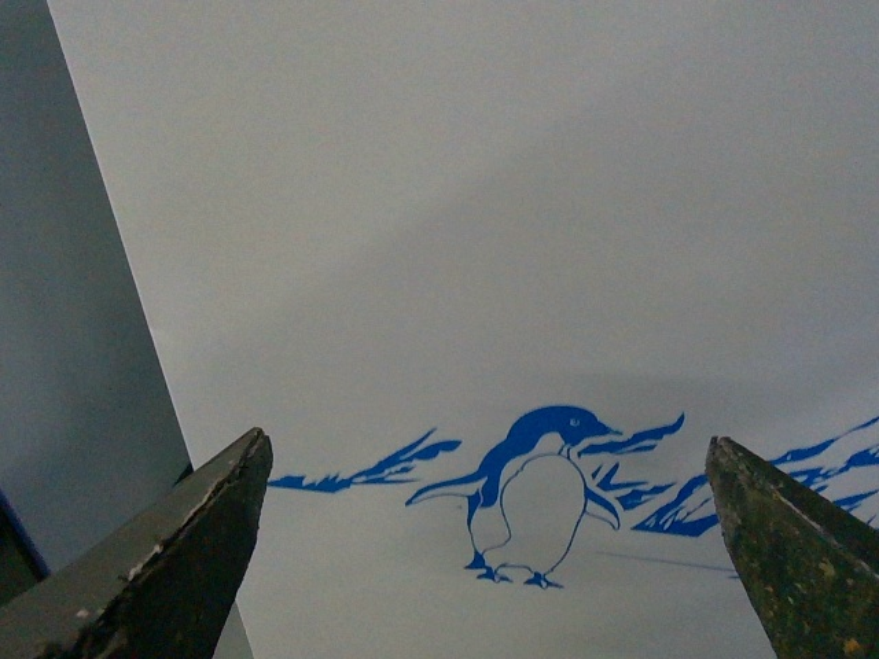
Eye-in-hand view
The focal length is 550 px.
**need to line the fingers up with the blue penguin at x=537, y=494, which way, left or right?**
right

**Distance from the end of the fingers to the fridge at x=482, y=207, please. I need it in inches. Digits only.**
4.9

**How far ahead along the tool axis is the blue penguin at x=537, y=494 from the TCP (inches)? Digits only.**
4.4

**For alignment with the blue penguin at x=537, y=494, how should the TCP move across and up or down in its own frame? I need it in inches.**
right 1.5 / down 5.0

